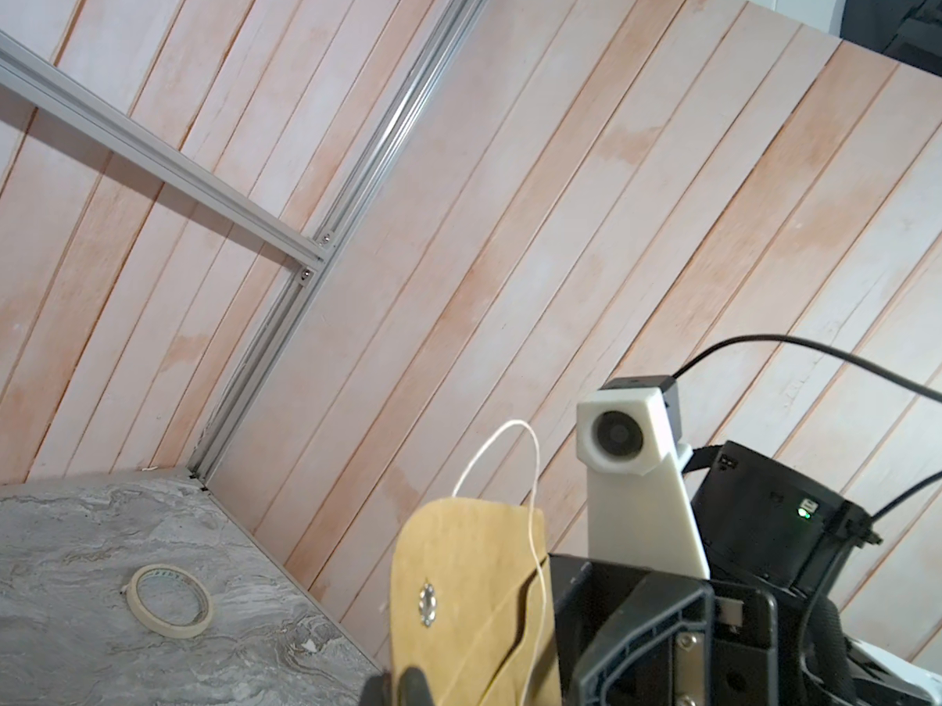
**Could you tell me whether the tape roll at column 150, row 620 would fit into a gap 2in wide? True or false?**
false

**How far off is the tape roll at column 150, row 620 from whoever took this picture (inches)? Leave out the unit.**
20.4

